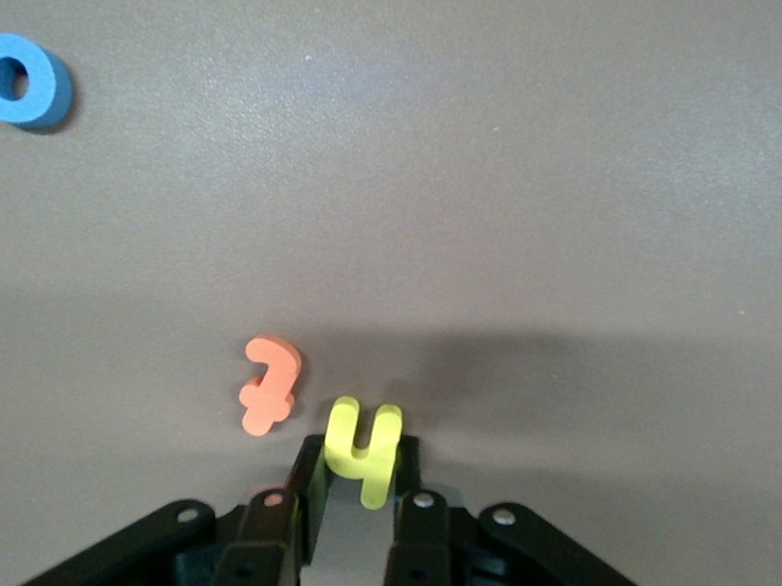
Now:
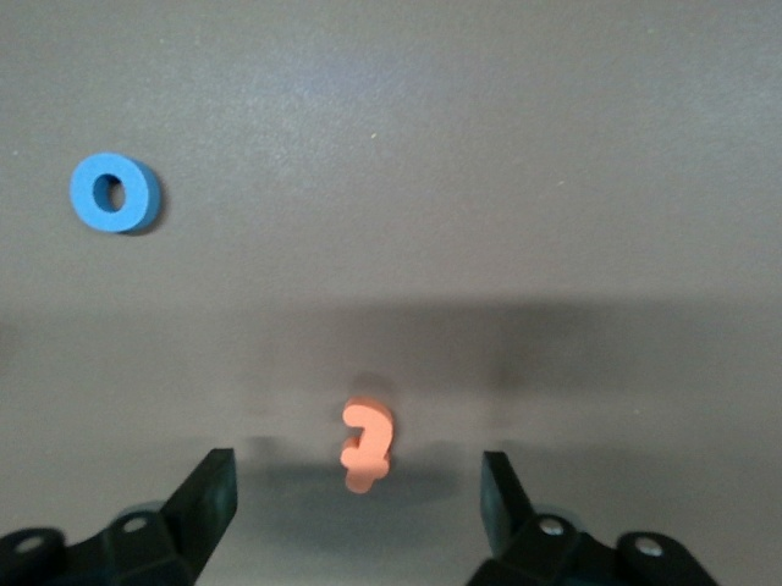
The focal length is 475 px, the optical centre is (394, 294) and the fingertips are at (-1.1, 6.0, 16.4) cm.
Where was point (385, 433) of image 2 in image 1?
[290, 372]
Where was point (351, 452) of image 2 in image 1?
[250, 389]
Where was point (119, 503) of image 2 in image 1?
out of view
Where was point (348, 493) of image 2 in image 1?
[244, 434]
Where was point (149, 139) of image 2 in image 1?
[66, 32]
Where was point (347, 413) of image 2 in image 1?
[250, 346]
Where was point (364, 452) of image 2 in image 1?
[265, 391]
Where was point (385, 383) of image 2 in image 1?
[302, 327]
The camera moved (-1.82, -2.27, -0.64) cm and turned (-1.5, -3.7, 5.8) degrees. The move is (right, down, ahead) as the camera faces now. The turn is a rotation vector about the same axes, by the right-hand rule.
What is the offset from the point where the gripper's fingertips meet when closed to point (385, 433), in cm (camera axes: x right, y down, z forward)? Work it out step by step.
Match in image 1: (290, 372)
Lens distortion: small
With the camera's turn undone = (290, 372) rotated by (1.5, 3.7, -5.8) degrees = (330, 367)
Parallax in y = 367 - 433 = -66 px
Pixels from centre = 367 - 294 = 73 px
Depth = (focal length * move down - pixels from centre * move ahead) / parallax = (475 * (-2.27) - 73 * (-0.64)) / (-66) = (-1078.25 - (-46.72)) / (-66) = -1031.53 / (-66) = 15.6 cm
Right of the camera = (x - centre x) * depth / focal length = (385 - 394) * 15.6 / 475 = -0.3 cm
Down from the camera = (y - centre y) * depth / focal length = (433 - 294) * 15.6 / 475 = 4.6 cm
Offset = (right, down, depth) - fingertips = (-0.3, 4.6, 15.6) - (-1.1, 6.0, 16.4) = (0.8, -1.4, -0.8) cm
Between the fingers? maybe
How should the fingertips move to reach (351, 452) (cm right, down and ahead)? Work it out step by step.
Match in image 1: (250, 389)
Lens distortion: small
With the camera's turn undone = (250, 389) rotated by (1.5, 3.7, -5.8) degrees = (293, 387)
Parallax in y = 387 - 452 = -65 px
Pixels from centre = 387 - 294 = 93 px
Depth = (focal length * move down - pixels from centre * move ahead) / parallax = (475 * (-2.27) - 93 * (-0.64)) / (-65) = (-1078.25 - (-59.52)) / (-65) = -1018.73 / (-65) = 15.7 cm
Right of the camera = (x - centre x) * depth / focal length = (351 - 394) * 15.7 / 475 = -1.4 cm
Down from the camera = (y - centre y) * depth / focal length = (452 - 294) * 15.7 / 475 = 5.2 cm
Offset = (right, down, depth) - fingertips = (-1.4, 5.2, 15.7) - (-1.1, 6.0, 16.4) = (-0.3, -0.8, -0.7) cm
Between the fingers? yes
